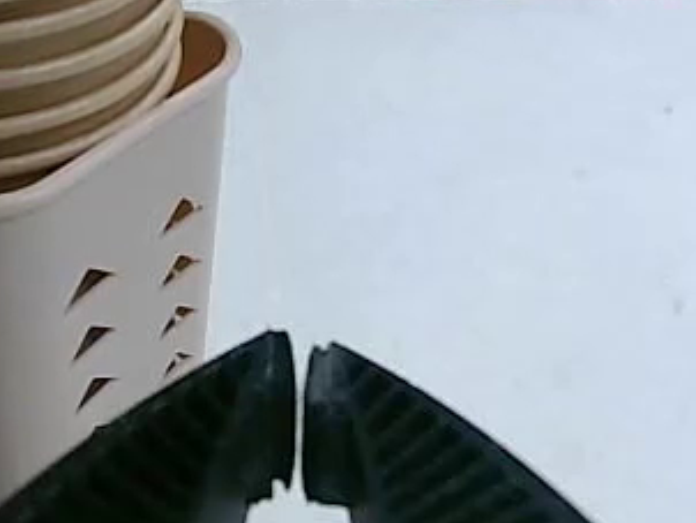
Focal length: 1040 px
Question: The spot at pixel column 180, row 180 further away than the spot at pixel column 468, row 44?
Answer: Nope

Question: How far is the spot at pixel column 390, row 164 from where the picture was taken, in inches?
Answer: About 16.1in

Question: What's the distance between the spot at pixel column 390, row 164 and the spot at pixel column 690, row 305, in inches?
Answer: About 4.8in

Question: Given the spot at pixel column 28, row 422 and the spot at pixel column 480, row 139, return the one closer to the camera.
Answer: The spot at pixel column 28, row 422

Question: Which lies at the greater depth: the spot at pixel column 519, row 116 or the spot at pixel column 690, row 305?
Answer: The spot at pixel column 519, row 116

